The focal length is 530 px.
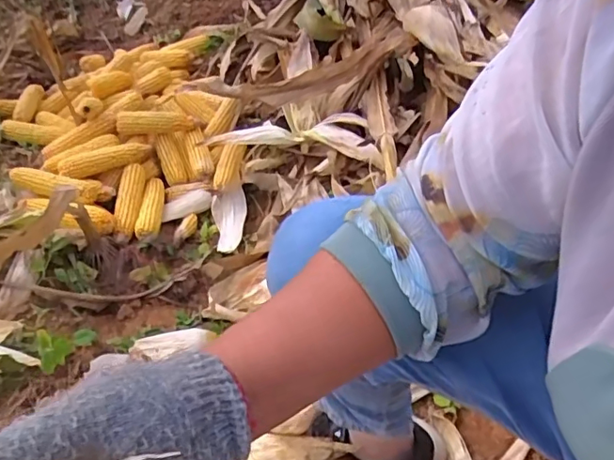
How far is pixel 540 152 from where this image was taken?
0.851 ft

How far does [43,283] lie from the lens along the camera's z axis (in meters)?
0.960

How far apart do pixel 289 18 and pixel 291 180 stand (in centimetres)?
62.9

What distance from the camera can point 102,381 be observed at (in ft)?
0.814

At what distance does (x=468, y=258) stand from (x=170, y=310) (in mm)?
775

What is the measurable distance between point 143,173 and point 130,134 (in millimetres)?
115

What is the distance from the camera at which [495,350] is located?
43.3 centimetres

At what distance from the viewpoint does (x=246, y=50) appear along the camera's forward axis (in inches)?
60.39

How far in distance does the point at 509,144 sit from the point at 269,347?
0.555ft

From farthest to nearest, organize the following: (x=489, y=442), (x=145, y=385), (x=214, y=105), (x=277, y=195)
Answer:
(x=214, y=105), (x=277, y=195), (x=489, y=442), (x=145, y=385)

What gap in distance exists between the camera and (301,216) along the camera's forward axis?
0.446 meters

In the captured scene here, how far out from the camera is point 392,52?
47.24 inches

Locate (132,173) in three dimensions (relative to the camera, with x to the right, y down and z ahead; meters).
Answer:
(-0.397, -0.129, 1.183)

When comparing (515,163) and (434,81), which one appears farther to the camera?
(434,81)

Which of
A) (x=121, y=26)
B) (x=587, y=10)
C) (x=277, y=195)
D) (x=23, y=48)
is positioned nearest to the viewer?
(x=587, y=10)

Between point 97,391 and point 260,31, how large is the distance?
4.560 ft

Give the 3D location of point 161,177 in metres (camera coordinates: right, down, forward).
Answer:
(-0.352, -0.126, 1.262)

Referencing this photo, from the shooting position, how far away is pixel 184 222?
1186 mm

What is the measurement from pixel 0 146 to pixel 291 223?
113.0 cm

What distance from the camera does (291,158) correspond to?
1.212 m

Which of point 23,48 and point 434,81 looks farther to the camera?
point 23,48

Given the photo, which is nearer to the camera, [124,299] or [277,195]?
[124,299]

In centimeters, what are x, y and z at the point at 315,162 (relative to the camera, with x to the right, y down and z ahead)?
(1.8, -14.6, 115.9)
